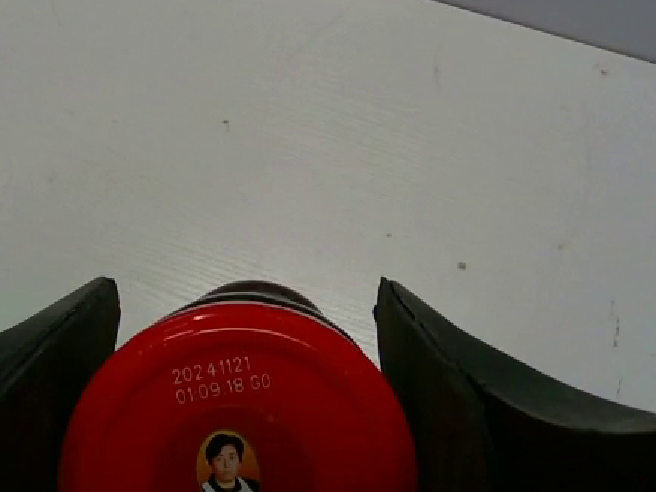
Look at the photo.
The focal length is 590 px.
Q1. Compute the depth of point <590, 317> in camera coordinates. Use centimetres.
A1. 42.3 centimetres

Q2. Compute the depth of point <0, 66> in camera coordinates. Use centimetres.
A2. 45.3 centimetres

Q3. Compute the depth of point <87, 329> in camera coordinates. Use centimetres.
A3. 11.6 centimetres

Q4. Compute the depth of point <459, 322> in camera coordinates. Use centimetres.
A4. 41.5 centimetres

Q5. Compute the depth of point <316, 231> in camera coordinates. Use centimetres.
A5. 42.8 centimetres

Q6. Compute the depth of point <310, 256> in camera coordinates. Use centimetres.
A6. 42.2 centimetres

